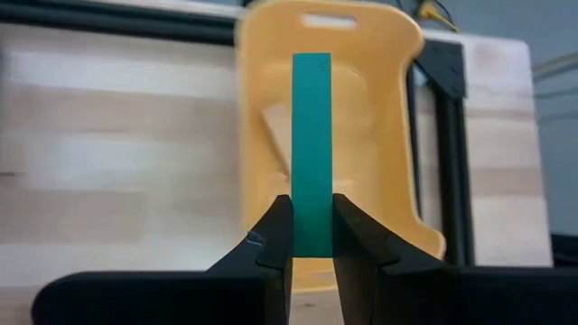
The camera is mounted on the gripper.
Measured end to end, the green block at column 312, row 167 is approximately 7.1 cm.
Seen from the camera, the green block at column 312, row 167 lies at a depth of 10.0 cm.
The real width of the green block at column 312, row 167 is roughly 1.4 cm.
